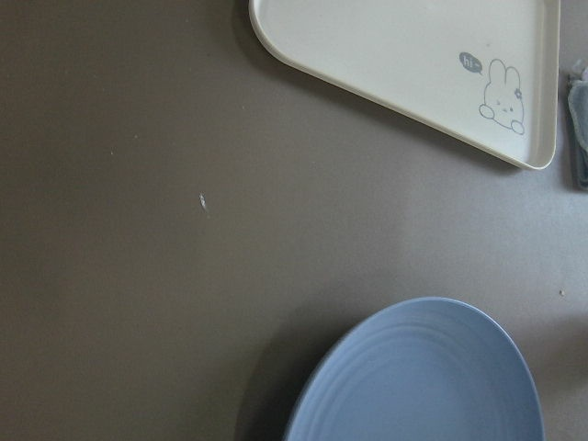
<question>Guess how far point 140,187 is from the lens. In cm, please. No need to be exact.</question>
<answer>About 24 centimeters from the camera.</answer>
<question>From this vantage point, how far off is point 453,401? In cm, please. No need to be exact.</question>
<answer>That's 32 centimeters.</answer>
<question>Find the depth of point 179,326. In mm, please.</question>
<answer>It's roughly 239 millimeters from the lens.</answer>
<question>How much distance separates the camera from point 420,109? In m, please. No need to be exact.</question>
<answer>Roughly 0.33 meters from the viewpoint.</answer>
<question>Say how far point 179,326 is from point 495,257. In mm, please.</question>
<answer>The distance is about 265 millimeters.</answer>
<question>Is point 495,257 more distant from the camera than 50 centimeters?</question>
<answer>No</answer>
